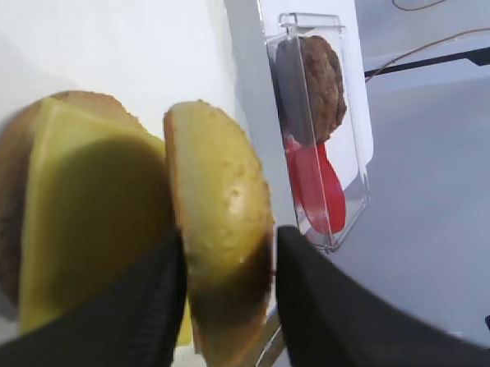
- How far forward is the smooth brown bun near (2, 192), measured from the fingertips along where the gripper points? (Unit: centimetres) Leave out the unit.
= 3.3
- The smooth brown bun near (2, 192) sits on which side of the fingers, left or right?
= left
